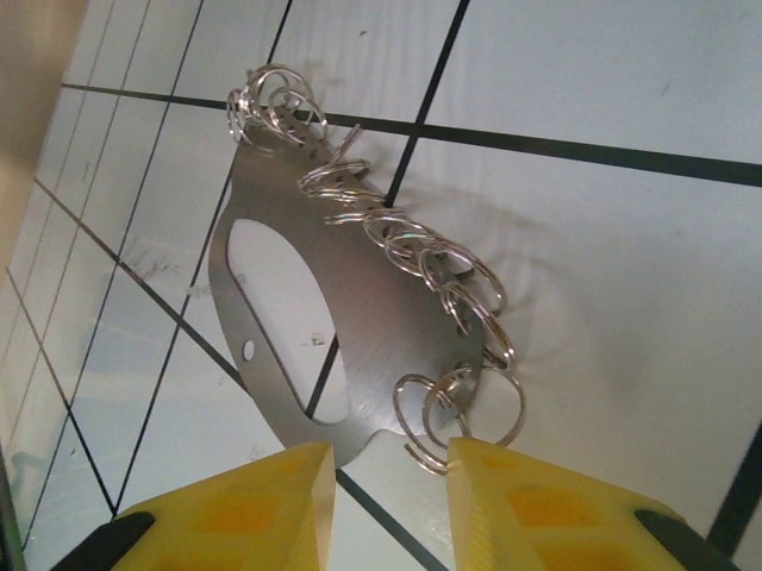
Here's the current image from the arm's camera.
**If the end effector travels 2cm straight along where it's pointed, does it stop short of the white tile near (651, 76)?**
yep

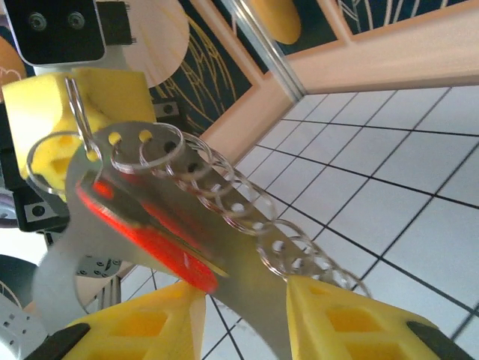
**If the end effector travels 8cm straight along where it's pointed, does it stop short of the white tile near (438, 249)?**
yep

